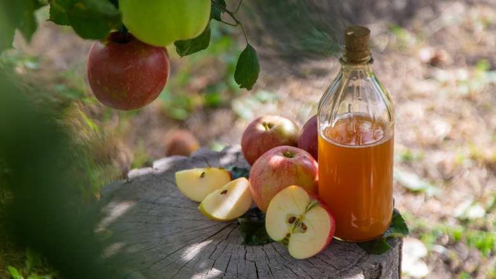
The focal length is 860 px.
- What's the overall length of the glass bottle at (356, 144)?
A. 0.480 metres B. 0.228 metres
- B
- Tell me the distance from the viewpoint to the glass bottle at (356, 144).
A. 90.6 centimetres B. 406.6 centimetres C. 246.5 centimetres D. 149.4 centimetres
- A
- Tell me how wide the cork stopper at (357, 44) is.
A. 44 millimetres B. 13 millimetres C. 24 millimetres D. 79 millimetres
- C
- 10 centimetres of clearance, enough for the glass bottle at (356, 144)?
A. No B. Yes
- B
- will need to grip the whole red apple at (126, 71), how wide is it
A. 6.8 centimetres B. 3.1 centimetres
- A
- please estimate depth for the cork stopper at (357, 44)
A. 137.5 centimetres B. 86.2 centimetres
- B
